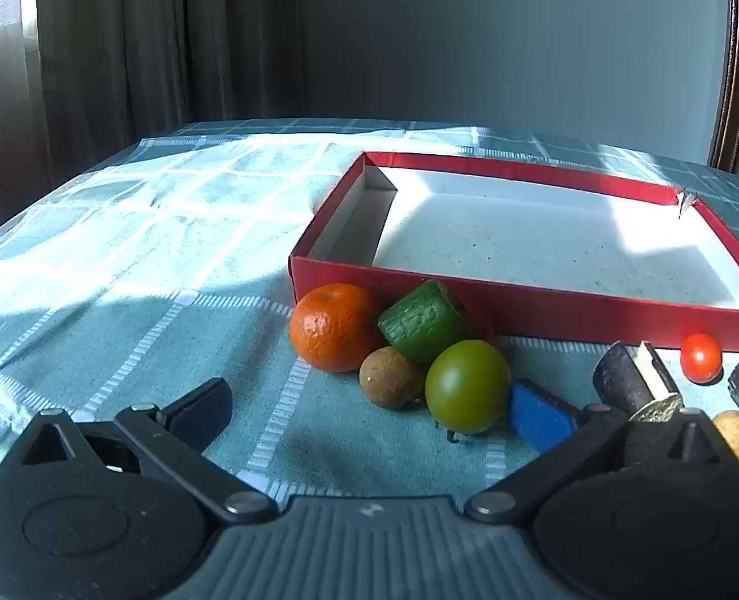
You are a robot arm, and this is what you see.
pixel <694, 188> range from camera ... 42.5 cm
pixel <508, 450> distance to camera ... 15.7 cm
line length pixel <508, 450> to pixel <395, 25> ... 119.7 cm
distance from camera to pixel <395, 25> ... 101.2 cm
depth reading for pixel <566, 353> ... 19.8 cm
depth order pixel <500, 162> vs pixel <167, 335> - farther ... pixel <500, 162>
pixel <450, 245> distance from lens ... 28.2 cm
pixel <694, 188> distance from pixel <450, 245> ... 41.9 cm
